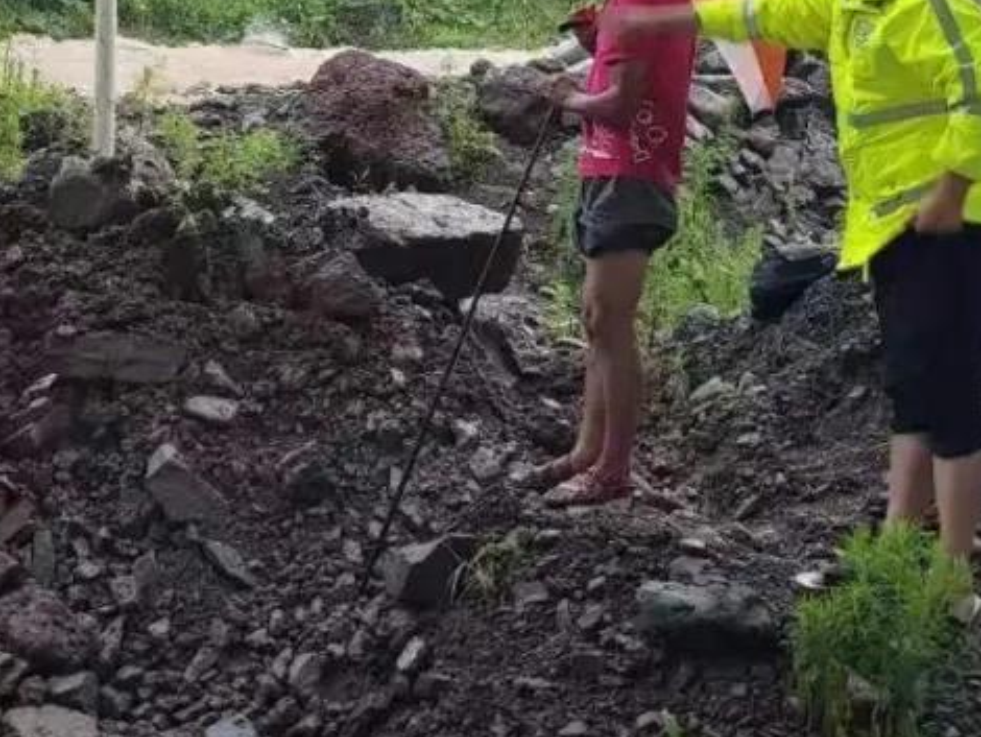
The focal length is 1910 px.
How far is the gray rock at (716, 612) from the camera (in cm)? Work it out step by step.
Edge pixels: (633, 616), (780, 620)
Actual size ~ 30.8 cm
Apparent size = sqrt((780 - 633)**2 + (620 - 616)**2) = 147 px
Distance = focal length * actual size / apparent size = 1910 * 30.8 / 147 = 400.2 cm
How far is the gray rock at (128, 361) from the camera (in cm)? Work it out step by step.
Edge pixels: (53, 352), (184, 365)
Actual size ~ 39.3 cm
Apparent size = sqrt((184 - 53)**2 + (365 - 352)**2) = 132 px
Distance = focal length * actual size / apparent size = 1910 * 39.3 / 132 = 568.7 cm
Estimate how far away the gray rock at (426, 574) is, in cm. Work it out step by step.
Edge pixels: (380, 570), (460, 570)
Actual size ~ 19.4 cm
Apparent size = 460 - 380 = 80 px
Distance = focal length * actual size / apparent size = 1910 * 19.4 / 80 = 463.2 cm
